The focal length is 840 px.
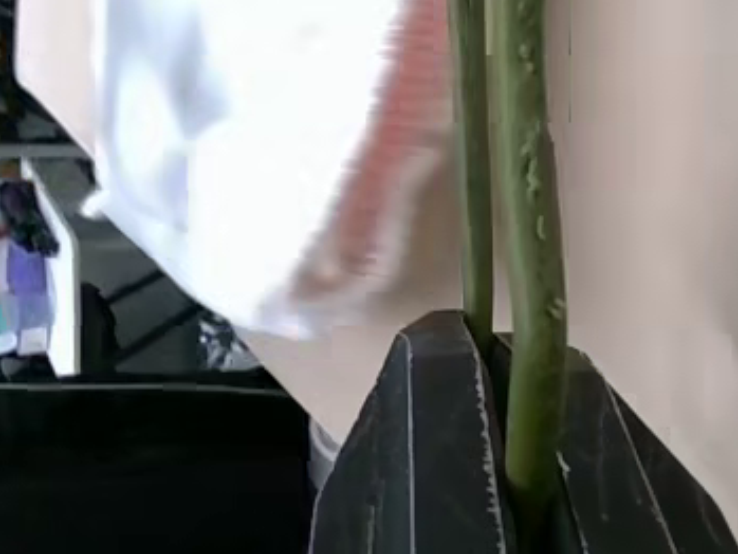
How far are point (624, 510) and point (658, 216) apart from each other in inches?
2.85

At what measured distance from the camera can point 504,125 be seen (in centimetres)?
6.1

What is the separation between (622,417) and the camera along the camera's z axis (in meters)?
0.070

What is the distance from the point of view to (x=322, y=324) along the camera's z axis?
20.3 centimetres

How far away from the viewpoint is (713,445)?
0.118 metres

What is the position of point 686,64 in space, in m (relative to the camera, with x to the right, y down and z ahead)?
(0.045, -0.031, 0.117)

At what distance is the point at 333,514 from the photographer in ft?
0.211

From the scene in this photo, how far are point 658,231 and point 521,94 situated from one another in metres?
0.073

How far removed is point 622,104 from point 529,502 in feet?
0.272

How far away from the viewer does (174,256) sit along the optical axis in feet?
0.935

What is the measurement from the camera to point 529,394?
6.4 centimetres

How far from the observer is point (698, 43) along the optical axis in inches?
4.52

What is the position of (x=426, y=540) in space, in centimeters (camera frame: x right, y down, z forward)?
(0.4, 1.8, 5.8)

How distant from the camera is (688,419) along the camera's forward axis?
4.81 inches

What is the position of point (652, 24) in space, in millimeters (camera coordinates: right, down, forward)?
(42, -38, 122)
